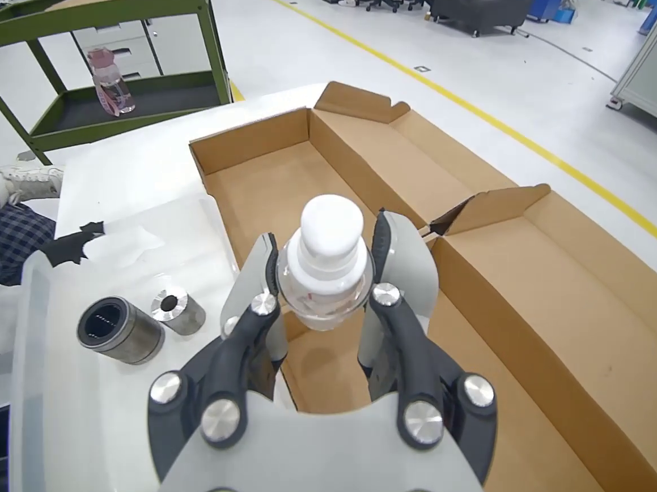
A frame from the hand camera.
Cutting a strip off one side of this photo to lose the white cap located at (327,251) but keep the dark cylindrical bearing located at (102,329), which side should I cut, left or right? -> Right
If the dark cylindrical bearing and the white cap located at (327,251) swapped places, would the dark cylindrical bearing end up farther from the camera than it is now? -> No
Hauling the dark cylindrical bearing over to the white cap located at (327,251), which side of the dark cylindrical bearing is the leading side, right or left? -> Right
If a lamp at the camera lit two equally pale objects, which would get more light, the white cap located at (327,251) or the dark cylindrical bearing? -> The white cap
